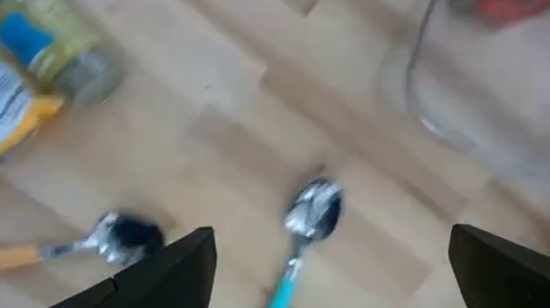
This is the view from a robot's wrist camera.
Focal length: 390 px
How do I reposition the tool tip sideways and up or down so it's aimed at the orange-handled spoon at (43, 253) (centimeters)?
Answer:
Move the gripper 20.5 centimetres left and 9.1 centimetres down.
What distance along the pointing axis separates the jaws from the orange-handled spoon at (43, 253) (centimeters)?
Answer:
14.8 centimetres from the fingertips.
